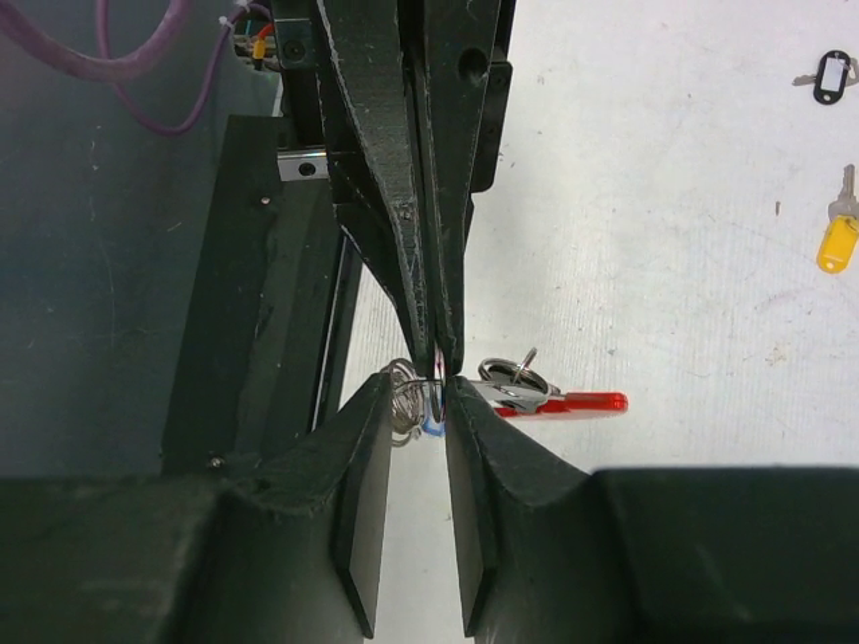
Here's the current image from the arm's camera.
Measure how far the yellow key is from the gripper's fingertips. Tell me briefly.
About 0.447 m from the yellow key.
